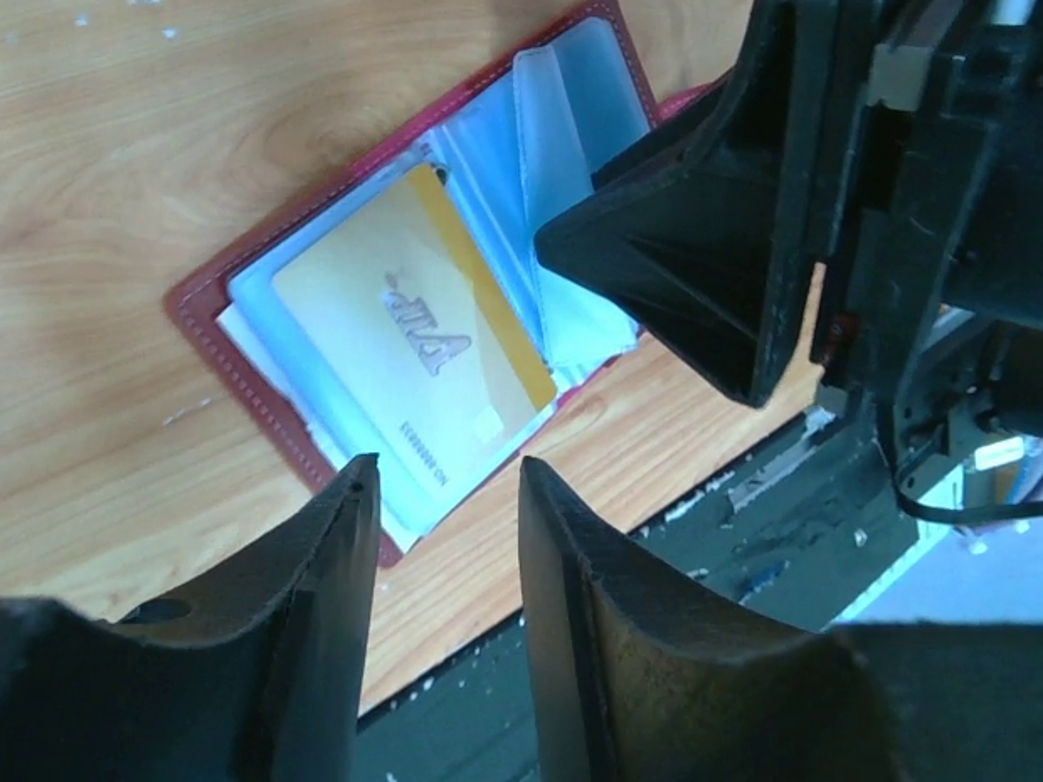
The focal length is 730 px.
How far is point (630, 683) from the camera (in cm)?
6.0
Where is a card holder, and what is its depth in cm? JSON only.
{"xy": [552, 110], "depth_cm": 20.9}
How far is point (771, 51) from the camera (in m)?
0.117
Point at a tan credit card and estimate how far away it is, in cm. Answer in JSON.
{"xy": [389, 290], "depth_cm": 19.8}
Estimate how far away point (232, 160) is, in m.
0.178
